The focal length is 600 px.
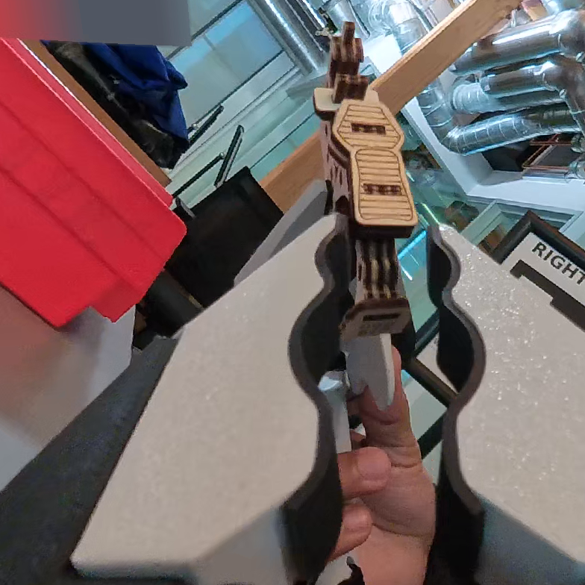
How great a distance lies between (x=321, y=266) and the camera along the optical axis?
11.4 centimetres

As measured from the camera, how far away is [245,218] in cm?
272.0

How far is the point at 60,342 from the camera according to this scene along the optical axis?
1.320ft

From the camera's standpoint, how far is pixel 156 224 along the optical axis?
1.292 feet

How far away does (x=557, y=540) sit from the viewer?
0.062 meters

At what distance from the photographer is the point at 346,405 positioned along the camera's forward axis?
0.257 m

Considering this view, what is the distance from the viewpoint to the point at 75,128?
373mm

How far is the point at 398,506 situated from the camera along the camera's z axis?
0.814ft

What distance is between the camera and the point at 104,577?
6.8 cm
